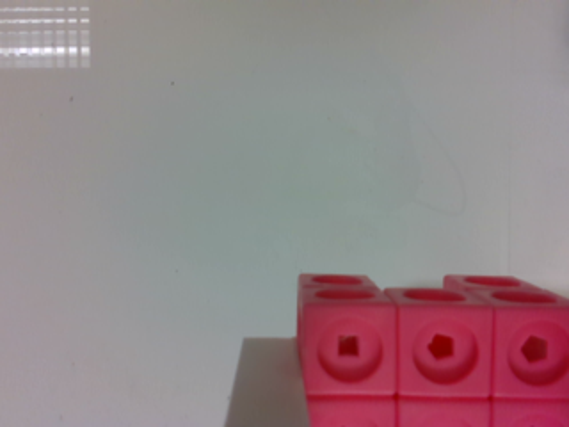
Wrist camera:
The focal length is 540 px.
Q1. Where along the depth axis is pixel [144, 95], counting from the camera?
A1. 31.3 centimetres from the camera.

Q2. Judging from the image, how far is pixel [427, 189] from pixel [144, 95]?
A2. It's about 17.1 centimetres.

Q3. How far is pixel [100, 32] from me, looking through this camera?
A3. I'd say 31.1 centimetres.

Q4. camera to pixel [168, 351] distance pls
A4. It's roughly 31.9 centimetres from the lens.

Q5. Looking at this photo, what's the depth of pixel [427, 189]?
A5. I'd estimate 31.5 centimetres.

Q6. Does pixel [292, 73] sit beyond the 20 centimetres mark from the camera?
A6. yes

